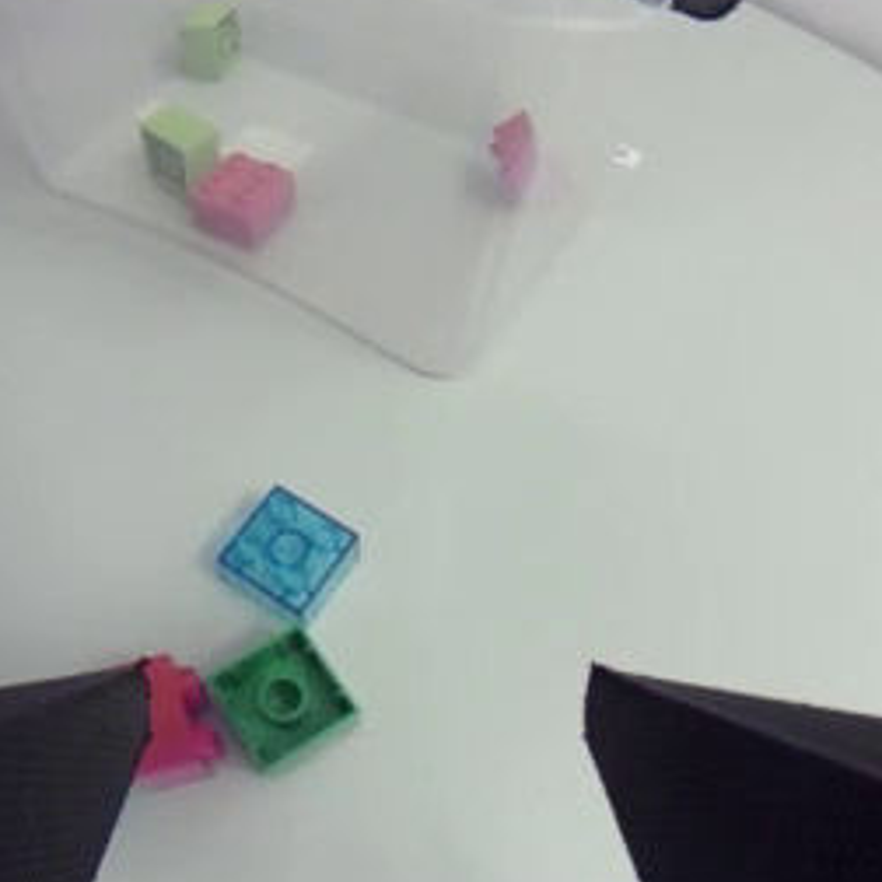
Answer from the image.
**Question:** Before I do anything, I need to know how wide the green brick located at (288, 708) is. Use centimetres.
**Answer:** Approximately 3.2 centimetres.

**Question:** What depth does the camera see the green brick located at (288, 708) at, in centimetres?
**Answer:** It's 21.8 centimetres away.

